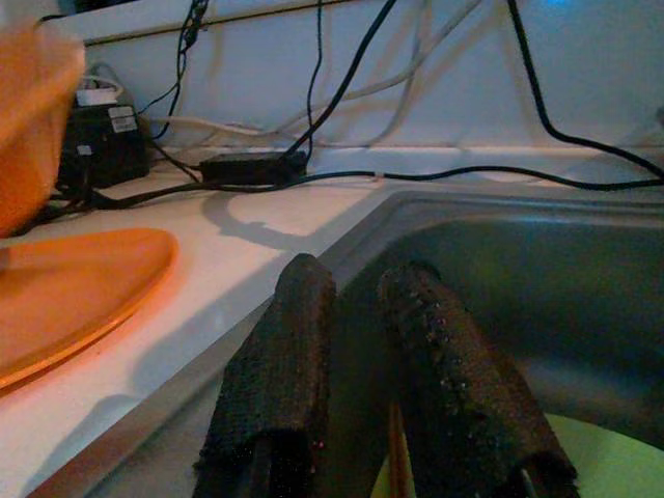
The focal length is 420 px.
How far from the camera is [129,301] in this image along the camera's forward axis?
0.249m

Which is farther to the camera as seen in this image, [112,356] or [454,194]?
[454,194]

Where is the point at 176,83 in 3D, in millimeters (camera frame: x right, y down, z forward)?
(-217, -230, 582)

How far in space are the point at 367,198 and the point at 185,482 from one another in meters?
0.330

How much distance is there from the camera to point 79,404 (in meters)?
0.185

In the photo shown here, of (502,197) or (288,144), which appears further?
(288,144)

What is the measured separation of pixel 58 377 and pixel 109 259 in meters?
0.130

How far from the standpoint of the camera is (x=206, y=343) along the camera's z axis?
22.0 centimetres

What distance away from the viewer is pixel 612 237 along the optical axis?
33.7cm

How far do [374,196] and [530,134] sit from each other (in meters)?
0.170

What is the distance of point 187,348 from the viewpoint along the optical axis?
0.218 m

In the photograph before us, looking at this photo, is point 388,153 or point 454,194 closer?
point 454,194

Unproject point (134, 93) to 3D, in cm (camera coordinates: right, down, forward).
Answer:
(-30.1, -23.4, 63.3)

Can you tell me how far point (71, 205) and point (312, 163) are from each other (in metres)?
0.283

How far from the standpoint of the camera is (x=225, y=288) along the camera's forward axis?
277mm

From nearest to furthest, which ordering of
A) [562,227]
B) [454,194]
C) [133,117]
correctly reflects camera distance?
[562,227] < [454,194] < [133,117]

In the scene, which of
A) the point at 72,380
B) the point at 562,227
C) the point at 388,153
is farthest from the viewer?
the point at 388,153

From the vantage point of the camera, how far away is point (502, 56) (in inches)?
15.52

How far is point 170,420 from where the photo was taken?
0.167m

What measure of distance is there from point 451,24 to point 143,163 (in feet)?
1.513

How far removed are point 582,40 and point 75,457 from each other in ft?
1.514

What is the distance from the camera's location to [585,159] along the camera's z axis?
394 millimetres

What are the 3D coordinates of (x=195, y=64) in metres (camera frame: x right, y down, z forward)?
(-0.182, -0.245, 0.557)
